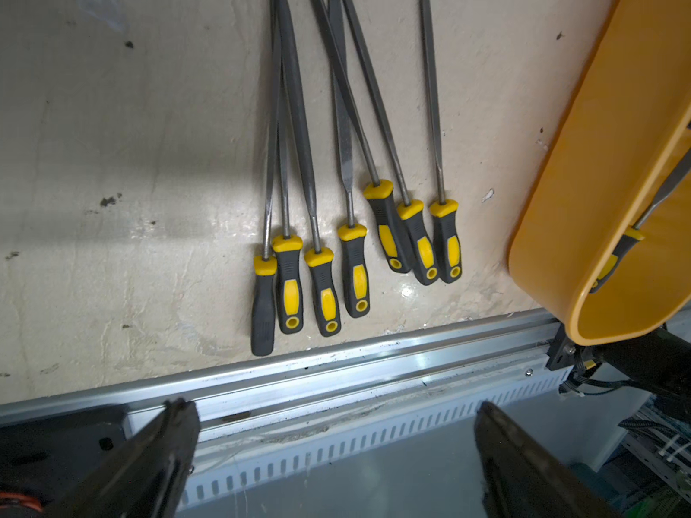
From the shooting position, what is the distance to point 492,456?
0.291 ft

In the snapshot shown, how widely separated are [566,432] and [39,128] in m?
0.65

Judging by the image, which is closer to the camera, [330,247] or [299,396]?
[330,247]

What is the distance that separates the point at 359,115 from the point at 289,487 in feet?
0.94

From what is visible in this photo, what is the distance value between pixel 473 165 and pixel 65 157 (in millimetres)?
211

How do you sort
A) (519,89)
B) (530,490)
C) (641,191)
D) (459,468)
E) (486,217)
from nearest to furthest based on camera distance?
(530,490)
(641,191)
(519,89)
(486,217)
(459,468)

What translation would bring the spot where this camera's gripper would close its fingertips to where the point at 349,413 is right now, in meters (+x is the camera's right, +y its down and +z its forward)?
(0.006, 0.073, 0.151)

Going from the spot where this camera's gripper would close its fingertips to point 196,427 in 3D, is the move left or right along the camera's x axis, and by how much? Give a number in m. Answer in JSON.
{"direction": "left", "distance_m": 0.046}

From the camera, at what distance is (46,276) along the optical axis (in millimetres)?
129

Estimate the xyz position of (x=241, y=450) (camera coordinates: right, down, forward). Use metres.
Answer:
(-0.078, 0.134, 0.218)

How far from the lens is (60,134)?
110 millimetres

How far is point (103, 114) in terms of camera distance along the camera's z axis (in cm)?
11.2

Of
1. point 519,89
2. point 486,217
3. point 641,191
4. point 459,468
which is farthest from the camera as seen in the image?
point 459,468

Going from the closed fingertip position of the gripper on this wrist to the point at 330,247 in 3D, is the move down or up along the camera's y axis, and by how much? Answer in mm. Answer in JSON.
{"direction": "up", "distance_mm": 55}

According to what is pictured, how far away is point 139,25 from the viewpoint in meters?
0.10

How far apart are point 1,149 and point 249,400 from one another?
17.8cm

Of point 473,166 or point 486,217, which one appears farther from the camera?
point 486,217

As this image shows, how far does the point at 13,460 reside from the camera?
150 mm

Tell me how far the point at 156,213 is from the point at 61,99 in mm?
50

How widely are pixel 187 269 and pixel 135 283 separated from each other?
25 millimetres

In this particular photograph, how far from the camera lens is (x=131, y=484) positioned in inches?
2.60

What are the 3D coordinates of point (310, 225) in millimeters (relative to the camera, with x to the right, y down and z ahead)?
(-20, -18, 166)

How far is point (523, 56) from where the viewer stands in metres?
0.17

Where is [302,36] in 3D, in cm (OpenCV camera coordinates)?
(-1.9, -9.2, 12.6)

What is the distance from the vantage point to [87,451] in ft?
0.54

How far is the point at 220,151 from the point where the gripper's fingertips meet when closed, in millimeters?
116

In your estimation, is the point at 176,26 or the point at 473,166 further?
the point at 473,166
